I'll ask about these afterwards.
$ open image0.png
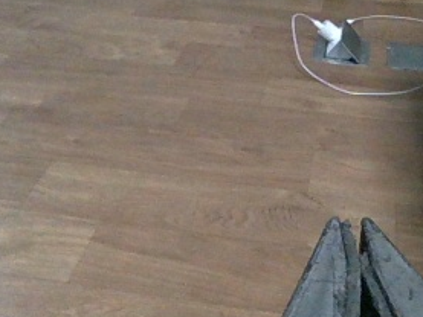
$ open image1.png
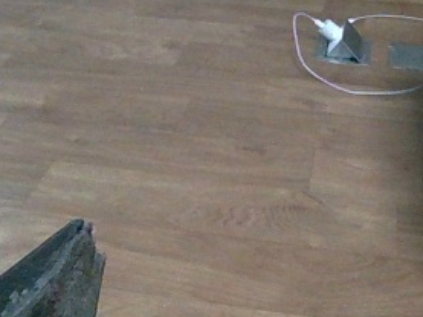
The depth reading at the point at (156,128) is 106.8 cm.
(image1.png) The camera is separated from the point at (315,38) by 133.2 cm.
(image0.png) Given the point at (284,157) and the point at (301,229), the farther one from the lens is the point at (284,157).
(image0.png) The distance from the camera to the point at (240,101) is 113.9 cm.
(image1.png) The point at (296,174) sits 96.3 cm from the camera.
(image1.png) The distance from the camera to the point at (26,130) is 107.2 cm.
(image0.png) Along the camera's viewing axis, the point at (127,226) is 88.4 cm out.
